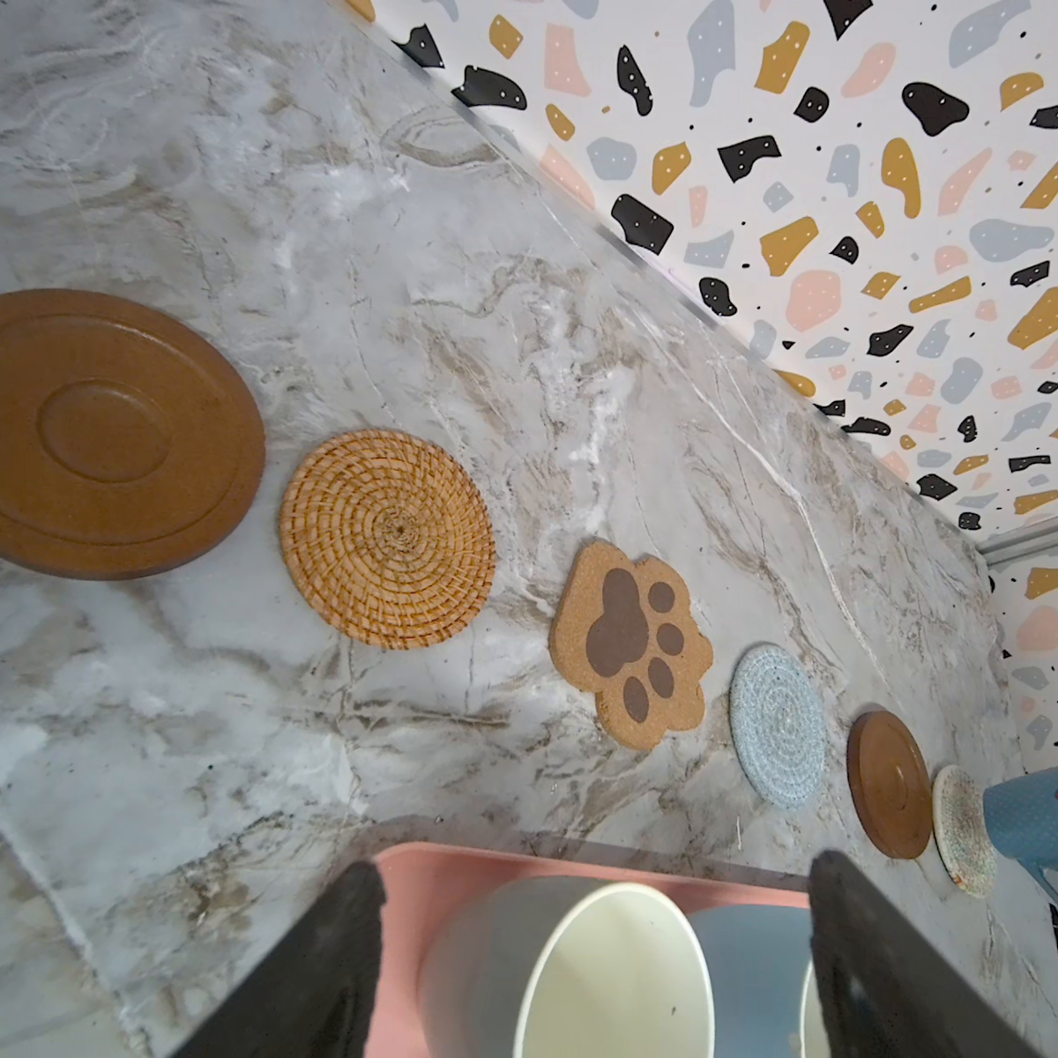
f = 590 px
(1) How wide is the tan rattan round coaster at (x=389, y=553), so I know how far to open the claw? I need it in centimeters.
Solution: roughly 10.3 cm
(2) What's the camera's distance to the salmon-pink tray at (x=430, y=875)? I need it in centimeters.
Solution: roughly 25.8 cm
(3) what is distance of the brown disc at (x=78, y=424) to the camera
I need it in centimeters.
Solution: roughly 22.6 cm
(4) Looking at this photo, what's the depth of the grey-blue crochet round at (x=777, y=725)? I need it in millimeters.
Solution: roughly 427 mm
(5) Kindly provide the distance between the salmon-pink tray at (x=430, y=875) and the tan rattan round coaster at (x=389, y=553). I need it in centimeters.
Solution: roughly 13.7 cm
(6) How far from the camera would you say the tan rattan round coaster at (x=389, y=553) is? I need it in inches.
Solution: roughly 11.4 in
